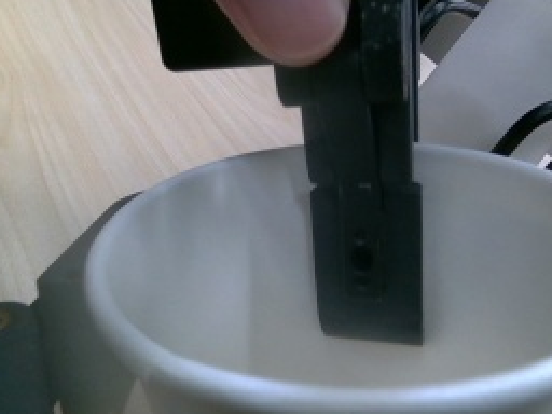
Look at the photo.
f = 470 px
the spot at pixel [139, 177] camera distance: 23.5 cm.
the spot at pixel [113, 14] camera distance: 34.6 cm.
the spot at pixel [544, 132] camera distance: 18.7 cm.
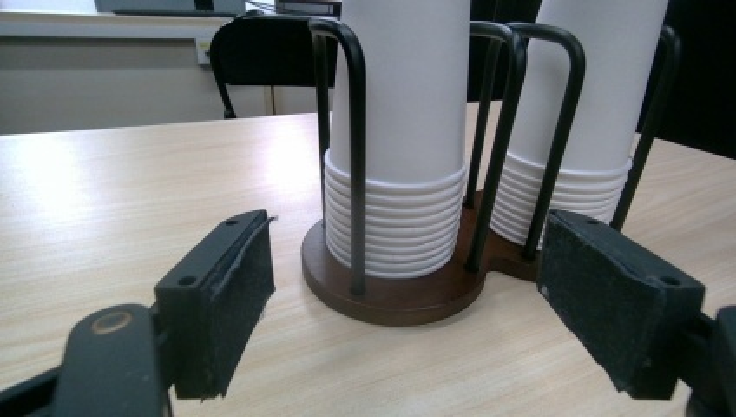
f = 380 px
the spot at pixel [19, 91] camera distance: 118.5 cm.
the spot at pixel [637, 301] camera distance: 6.5 cm.
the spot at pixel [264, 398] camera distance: 14.6 cm.
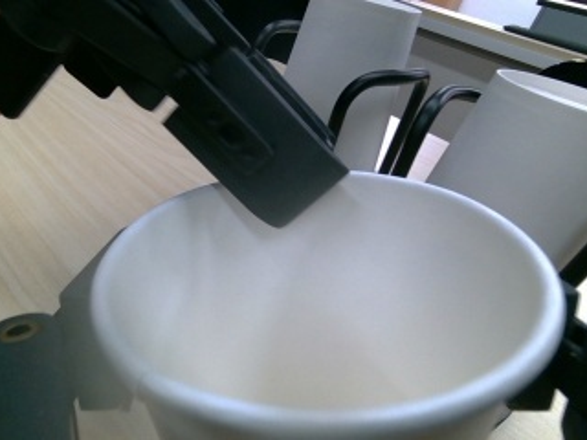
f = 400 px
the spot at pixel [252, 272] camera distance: 9.4 cm.
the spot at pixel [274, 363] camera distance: 9.6 cm.
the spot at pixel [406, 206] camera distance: 9.0 cm.
